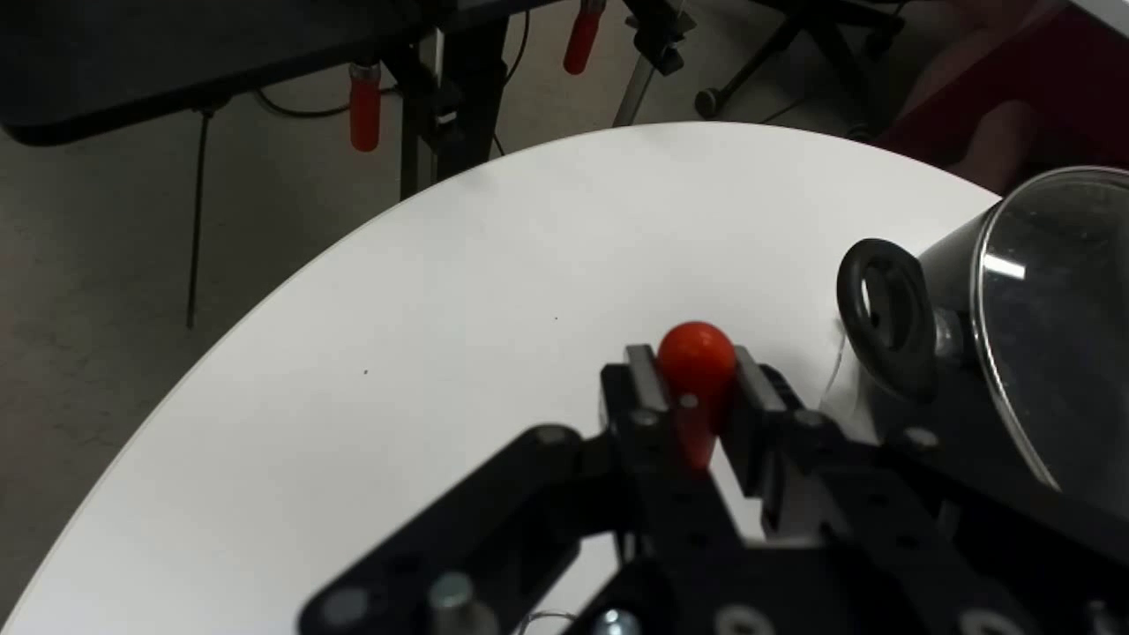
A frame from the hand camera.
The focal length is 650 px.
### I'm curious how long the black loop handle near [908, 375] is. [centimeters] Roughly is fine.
I make the black loop handle near [908, 375] about 8 cm.

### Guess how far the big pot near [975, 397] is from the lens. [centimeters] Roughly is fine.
Roughly 31 cm from the viewpoint.

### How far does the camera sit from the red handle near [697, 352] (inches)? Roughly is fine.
About 6 in.

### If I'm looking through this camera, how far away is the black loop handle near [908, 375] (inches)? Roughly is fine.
The camera is 11 in from the black loop handle near [908, 375].

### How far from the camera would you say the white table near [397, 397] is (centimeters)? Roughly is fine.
Roughly 34 cm from the viewpoint.

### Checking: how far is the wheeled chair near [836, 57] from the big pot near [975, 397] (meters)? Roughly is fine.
It's about 1.52 m.

